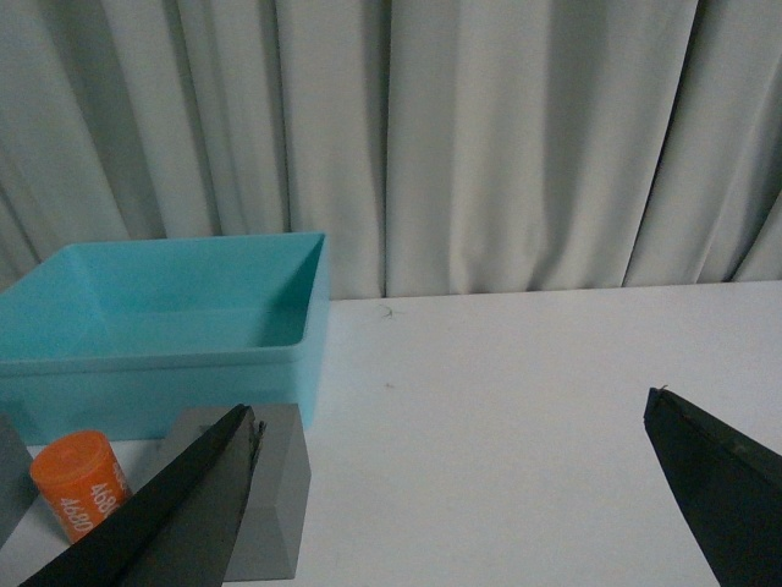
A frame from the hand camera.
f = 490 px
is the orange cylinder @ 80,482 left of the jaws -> Yes
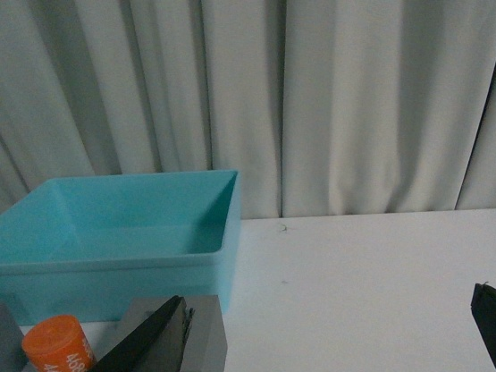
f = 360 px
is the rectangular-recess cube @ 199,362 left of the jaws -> Yes
